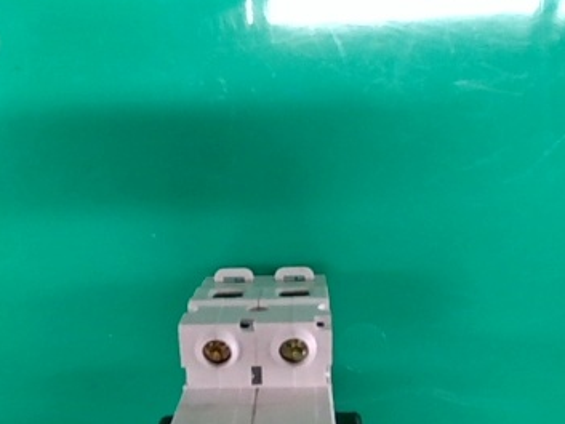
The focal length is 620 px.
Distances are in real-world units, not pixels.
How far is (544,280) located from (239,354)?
97 mm

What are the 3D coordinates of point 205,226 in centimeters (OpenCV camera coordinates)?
(-2.2, 0.4, 18.3)

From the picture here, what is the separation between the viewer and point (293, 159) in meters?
0.177

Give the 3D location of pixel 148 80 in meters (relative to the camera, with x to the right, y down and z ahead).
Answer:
(-0.037, -0.036, 0.174)

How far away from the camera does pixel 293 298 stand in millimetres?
158

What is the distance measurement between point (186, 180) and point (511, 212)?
0.309ft

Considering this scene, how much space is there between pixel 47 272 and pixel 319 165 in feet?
0.289

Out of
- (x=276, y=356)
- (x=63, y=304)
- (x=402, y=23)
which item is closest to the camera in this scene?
(x=276, y=356)

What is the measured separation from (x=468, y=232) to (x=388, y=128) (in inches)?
1.52

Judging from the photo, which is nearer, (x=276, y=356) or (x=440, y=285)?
(x=276, y=356)

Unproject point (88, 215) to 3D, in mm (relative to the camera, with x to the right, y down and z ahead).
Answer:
(-57, 1, 184)

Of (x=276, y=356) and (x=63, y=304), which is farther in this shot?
(x=63, y=304)

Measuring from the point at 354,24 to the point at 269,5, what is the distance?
2.3 centimetres

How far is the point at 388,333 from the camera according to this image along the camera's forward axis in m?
0.187

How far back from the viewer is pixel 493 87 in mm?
169

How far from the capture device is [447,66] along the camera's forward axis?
0.553 ft

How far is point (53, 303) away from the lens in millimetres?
190

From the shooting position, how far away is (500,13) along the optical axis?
0.165 m

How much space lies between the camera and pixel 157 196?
0.595 ft

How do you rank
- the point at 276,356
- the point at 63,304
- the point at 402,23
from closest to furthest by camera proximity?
1. the point at 276,356
2. the point at 402,23
3. the point at 63,304

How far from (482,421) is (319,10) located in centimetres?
13.4

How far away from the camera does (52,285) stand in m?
0.189

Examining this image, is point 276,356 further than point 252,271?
No
